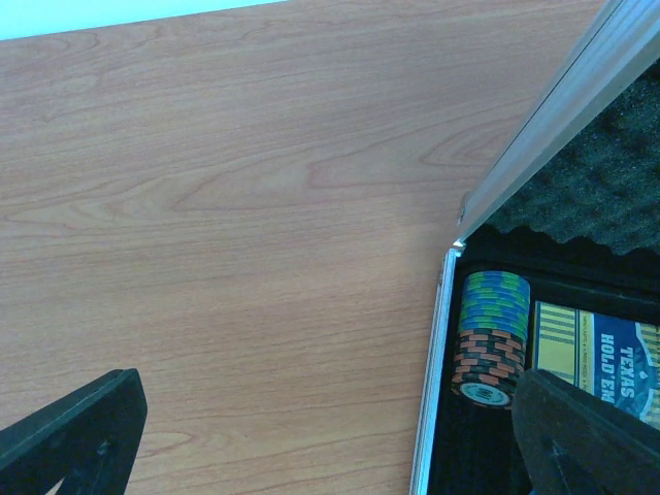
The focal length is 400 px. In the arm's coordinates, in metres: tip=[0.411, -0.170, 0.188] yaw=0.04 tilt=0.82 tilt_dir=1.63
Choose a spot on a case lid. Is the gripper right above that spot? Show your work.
Case lid: pixel (617, 48)
Spot straight below the gripper: (336, 407)
Offset right in the picture ≈ 0.072 m
Offset up in the picture ≈ 0.080 m
Picture right, in the arm's axes = (cos(yaw), sin(yaw)) = (cos(0.04), sin(0.04)) = (0.999, 0.040)
Picture up, in the arm's axes = (-sin(yaw), cos(yaw)) = (-0.040, 0.999)
Move = offset right · picture right + offset up · picture up = 0.072 · (0.999, 0.040) + 0.080 · (-0.040, 0.999) = (0.069, 0.083) m
Goal = tip + move = (0.411, -0.170) + (0.069, 0.083) = (0.480, -0.087) m
Distance to move = √(0.069² + 0.083²) = 0.108 m
Lined up (within 0.02 m)? 0.108 ≥ 0.02, so no
